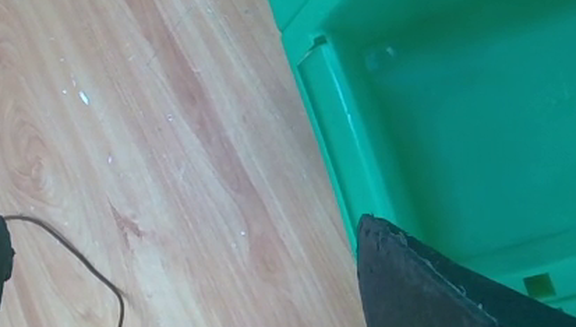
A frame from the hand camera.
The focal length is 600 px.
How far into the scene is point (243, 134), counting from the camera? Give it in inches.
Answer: roughly 11.4in
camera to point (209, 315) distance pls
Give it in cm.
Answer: roughly 28.7cm
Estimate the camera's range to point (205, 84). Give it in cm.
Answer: roughly 29.6cm
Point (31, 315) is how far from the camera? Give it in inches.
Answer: roughly 12.3in
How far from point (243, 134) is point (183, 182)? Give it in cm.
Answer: roughly 3.9cm
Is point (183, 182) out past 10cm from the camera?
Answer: yes
